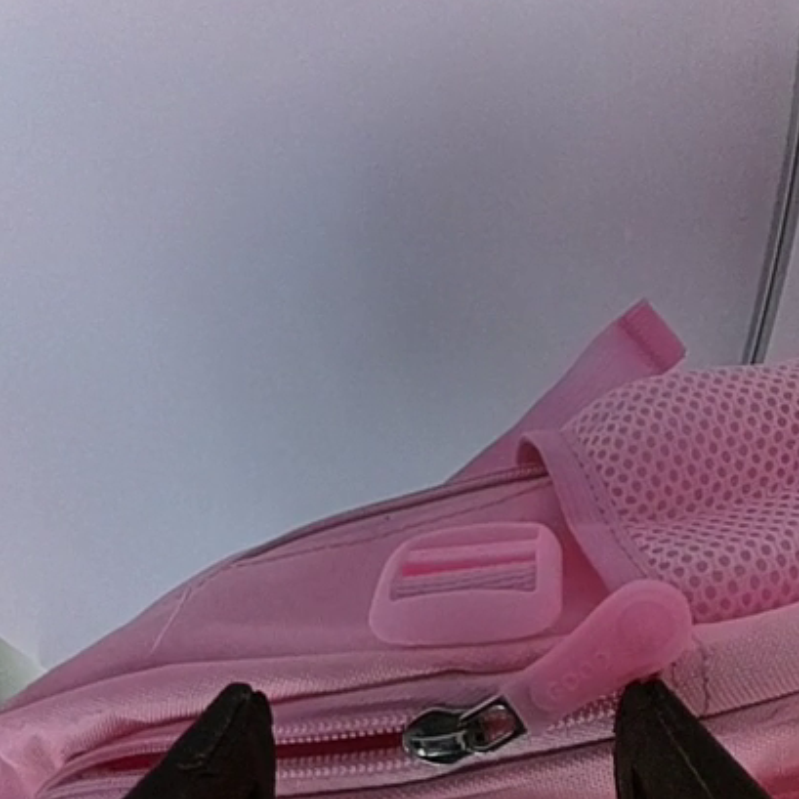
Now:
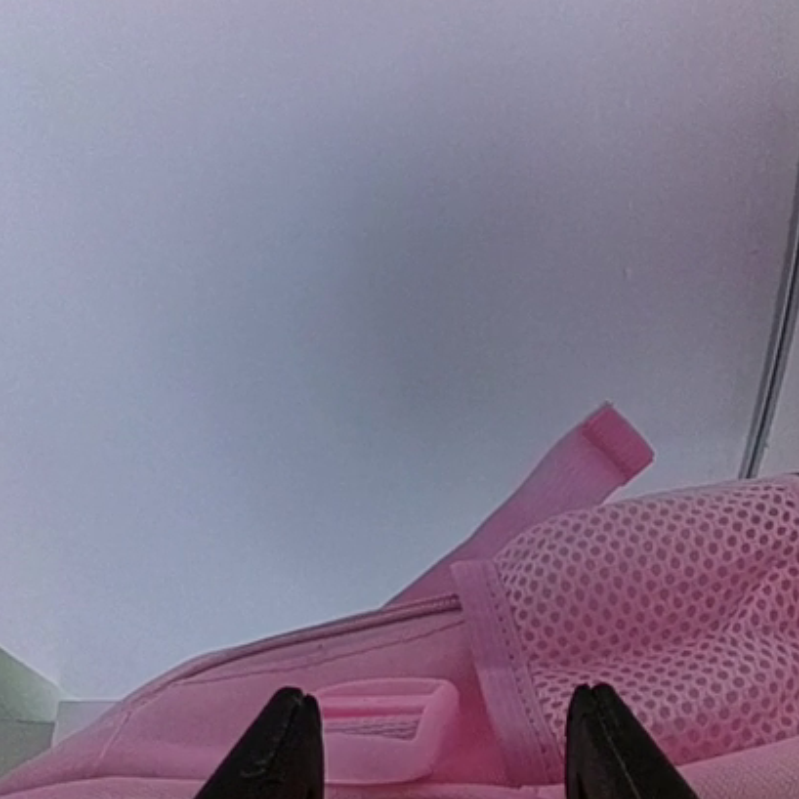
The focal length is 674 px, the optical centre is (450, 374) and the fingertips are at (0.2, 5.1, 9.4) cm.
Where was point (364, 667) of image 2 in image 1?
[448, 527]
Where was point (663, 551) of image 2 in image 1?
[739, 411]
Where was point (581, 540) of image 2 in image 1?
[660, 401]
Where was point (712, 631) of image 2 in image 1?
[788, 485]
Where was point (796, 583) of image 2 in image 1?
out of view
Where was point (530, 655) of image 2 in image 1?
[620, 510]
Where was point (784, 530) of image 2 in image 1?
out of view
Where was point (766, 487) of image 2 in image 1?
out of view
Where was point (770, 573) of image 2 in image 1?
out of view
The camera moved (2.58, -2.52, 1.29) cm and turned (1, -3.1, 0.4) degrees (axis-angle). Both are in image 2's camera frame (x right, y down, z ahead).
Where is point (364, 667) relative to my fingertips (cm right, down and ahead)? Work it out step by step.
Match in image 1: (448, 527)
Lens distortion: too large to triangulate
Depth ≈ 14.6 cm
Right of the camera ≈ -2.0 cm
Down from the camera ≈ 6.8 cm
From the fingertips = (right, down, depth) - fingertips = (-2.0, 6.8, 14.6) - (0.2, 5.1, 9.4) = (-2.2, 1.7, 5.2) cm
Would the fingertips close on that exact spot? no
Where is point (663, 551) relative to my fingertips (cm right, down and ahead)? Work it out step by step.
Match in image 1: (739, 411)
Lens distortion: significant, but it mostly cancels in the depth
Corrected for the turn = (739, 411) rotated by (-1, 3.1, -0.4) degrees = (784, 422)
Shift in y = 422 - 551 = -129 px
Pixels from centre = 422 - 374 = 48 px
Depth = (focal length * move down - pixels from centre * move ahead) / shift = (674 * (-2.52) - 48 * 1.29) / (-129) = (-1698.48 - 61.92) / (-129) = -1760.4 / (-129) = 13.6 cm
Right of the camera ≈ 4.5 cm
Down from the camera ≈ 3.8 cm
From the fingertips = (right, down, depth) - fingertips = (4.5, 3.8, 13.6) - (0.2, 5.1, 9.4) = (4.3, -1.3, 4.2) cm
Would the fingertips close on that exact spot? no
